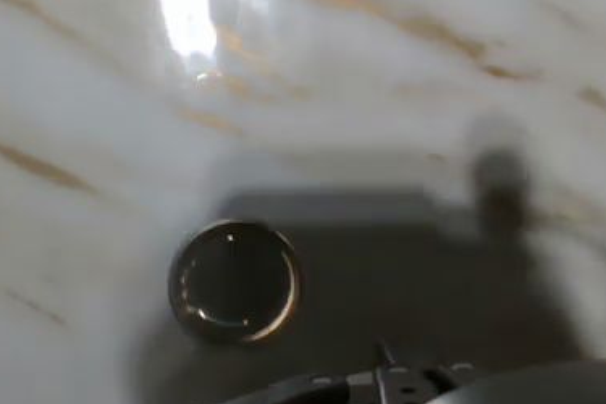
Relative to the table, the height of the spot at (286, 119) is 0 mm.
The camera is 333 mm above the table.
